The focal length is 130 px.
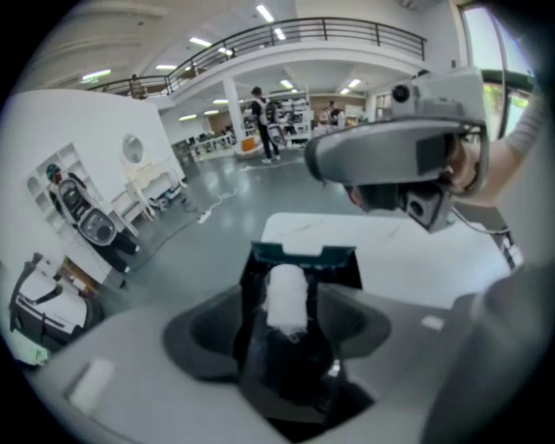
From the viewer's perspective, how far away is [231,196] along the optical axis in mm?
1872

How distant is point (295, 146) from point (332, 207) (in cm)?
339.4

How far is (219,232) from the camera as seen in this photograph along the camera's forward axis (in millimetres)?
1324

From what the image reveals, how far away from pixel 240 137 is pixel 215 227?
3.317m

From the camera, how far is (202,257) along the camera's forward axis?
3.624 feet

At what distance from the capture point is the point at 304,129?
346.8 cm

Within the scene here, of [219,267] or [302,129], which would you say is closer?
[219,267]

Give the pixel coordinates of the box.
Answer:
(341, 267)

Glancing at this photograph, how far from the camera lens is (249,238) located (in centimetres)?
122.9

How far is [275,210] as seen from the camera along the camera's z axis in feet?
4.926

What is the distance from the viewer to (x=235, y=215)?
1.515 metres

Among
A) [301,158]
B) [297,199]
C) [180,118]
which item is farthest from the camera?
[180,118]

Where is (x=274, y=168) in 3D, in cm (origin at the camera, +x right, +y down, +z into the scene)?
(-8.8, -110.8, 250.7)

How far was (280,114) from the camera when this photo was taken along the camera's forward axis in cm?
294.5

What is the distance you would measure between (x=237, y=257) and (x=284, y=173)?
174.3cm

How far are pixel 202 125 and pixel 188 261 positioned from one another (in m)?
7.852

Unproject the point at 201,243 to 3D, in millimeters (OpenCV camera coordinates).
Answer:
(-806, 205, 1243)

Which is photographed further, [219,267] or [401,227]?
[219,267]
